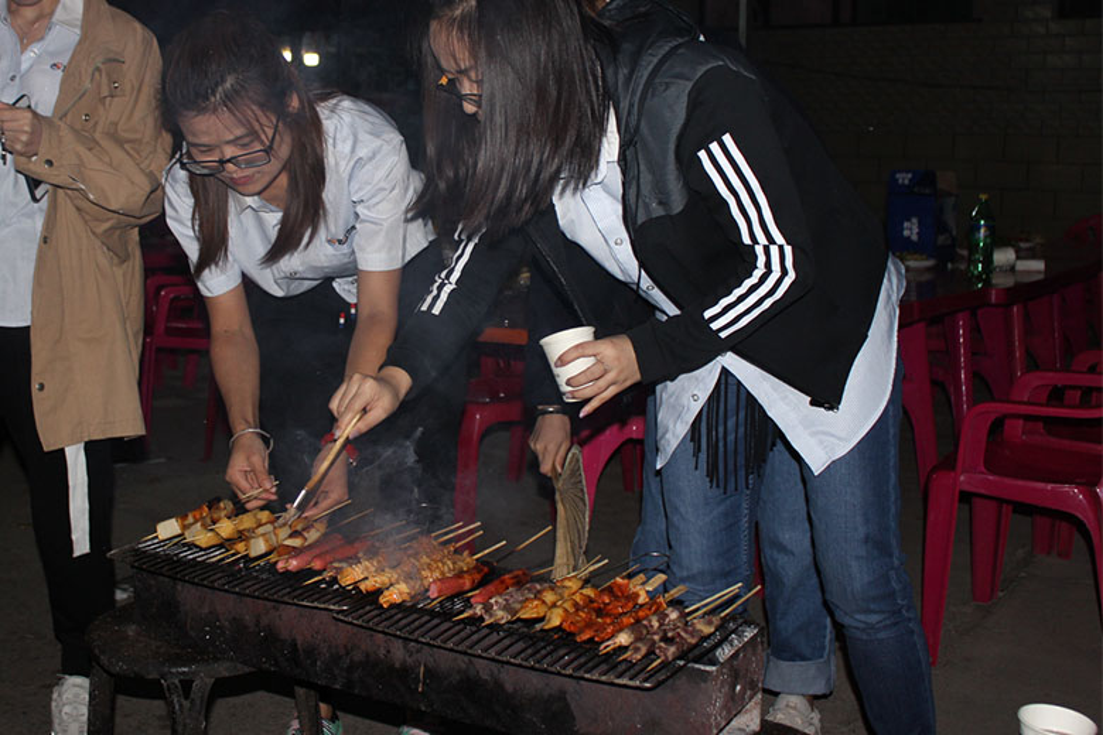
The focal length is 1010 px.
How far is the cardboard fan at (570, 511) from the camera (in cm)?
274.0
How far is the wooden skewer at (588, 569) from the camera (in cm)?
263.1
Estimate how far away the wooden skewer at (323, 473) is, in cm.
263.5
